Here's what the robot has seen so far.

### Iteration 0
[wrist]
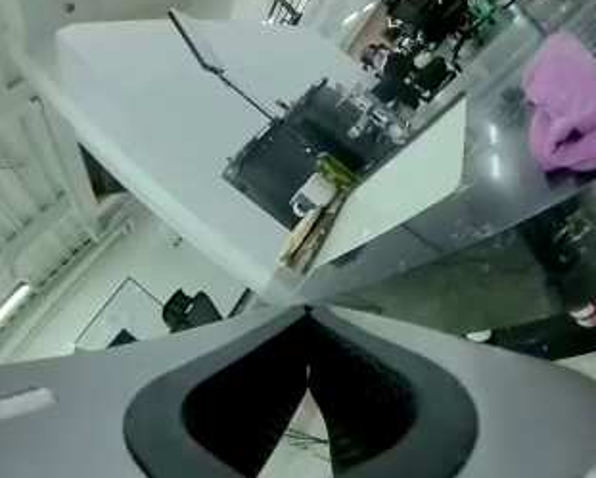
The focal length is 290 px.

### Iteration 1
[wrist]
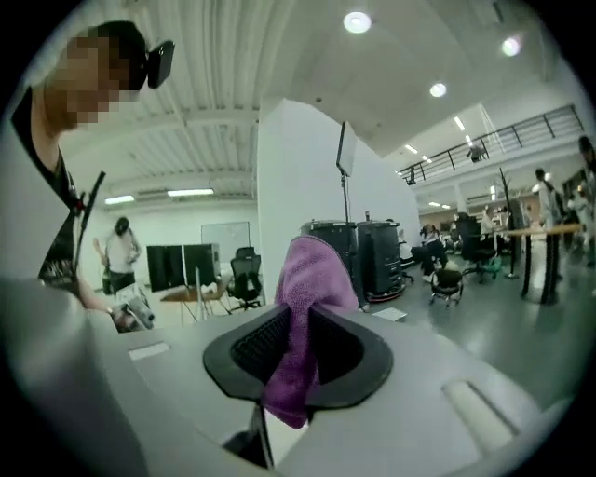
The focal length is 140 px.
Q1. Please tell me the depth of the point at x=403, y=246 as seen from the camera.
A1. 195.9 cm.

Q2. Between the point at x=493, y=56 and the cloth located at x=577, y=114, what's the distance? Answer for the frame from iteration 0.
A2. My estimate is 38.4 cm.

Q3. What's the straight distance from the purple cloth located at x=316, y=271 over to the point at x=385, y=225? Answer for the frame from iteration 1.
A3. 191.1 cm

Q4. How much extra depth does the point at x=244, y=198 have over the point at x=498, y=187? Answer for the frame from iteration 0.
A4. Estimated 116.7 cm.

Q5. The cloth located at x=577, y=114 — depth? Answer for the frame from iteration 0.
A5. Roughly 14.0 cm from the viewpoint.

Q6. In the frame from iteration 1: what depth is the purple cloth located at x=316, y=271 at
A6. It's roughly 11.7 cm from the lens.

